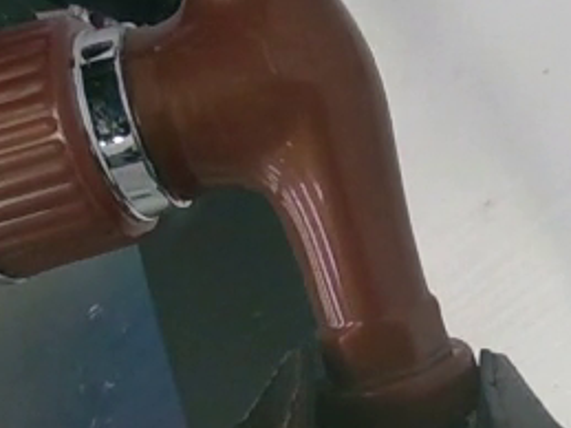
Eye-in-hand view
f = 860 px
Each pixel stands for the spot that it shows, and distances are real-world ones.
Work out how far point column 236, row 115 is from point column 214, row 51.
0.4 inches.
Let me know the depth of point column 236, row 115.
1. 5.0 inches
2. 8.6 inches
1.
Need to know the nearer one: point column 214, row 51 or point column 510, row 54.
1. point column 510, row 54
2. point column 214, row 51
2.
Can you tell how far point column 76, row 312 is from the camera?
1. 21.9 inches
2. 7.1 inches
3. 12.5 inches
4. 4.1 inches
1.
